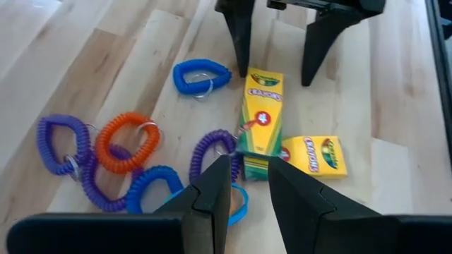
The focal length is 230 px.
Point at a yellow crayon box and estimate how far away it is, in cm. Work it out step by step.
Position in the image: (261, 117)
Edges: (241, 111), (281, 115)
Span in pixels = √((281 − 241)² + (115 − 111)²) = 40 px
Physical span ≈ 3.6 cm
Distance = focal length × physical span / span in pixels = 230 × 3.6 / 40 = 20.7 cm
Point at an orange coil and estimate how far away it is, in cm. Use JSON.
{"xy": [118, 166], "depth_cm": 17.0}
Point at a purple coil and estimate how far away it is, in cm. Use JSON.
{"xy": [219, 136], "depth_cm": 20.5}
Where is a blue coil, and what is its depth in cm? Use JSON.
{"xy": [196, 64], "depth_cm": 22.9}
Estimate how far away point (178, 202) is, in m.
0.064
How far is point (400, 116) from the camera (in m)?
0.259
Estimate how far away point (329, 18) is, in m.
0.220
